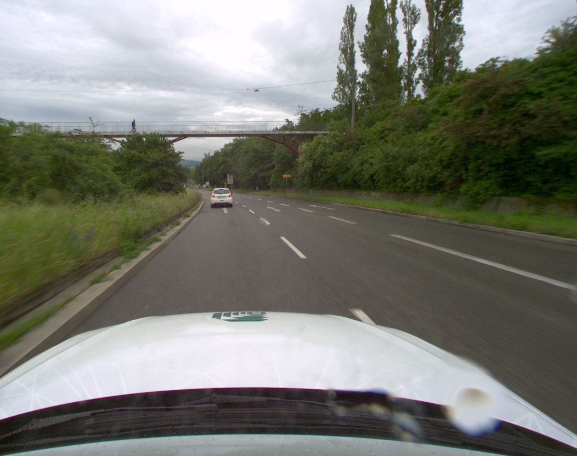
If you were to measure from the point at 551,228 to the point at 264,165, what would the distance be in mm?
61444

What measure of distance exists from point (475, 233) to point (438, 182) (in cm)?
649

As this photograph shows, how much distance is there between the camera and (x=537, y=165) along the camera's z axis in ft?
42.6

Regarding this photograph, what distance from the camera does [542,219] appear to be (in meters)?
10.7

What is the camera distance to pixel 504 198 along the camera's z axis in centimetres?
1403

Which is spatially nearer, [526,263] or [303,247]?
[526,263]

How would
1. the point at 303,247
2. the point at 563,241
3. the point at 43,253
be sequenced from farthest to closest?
the point at 563,241
the point at 303,247
the point at 43,253

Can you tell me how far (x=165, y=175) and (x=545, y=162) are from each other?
18684mm

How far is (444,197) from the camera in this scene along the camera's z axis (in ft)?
56.0

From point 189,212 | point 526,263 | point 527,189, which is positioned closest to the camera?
point 526,263

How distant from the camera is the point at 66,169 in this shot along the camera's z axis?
10284 millimetres

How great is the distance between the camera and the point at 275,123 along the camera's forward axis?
40436mm

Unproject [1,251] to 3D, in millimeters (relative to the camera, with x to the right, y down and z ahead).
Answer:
(-3612, 324, 3706)

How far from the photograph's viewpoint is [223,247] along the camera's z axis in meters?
8.24

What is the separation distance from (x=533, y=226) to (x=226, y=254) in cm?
854

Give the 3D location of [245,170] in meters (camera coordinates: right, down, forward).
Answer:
(-9.28, -11.93, 68.59)

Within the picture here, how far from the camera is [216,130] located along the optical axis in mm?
42172

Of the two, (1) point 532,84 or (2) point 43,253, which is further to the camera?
(1) point 532,84

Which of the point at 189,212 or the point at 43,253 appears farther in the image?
the point at 189,212

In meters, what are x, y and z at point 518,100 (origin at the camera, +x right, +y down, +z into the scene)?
(7.91, -4.49, 12.66)

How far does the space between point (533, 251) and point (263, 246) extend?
5.86 meters

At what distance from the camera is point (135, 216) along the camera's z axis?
8381 mm

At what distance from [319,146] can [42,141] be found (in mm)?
24779
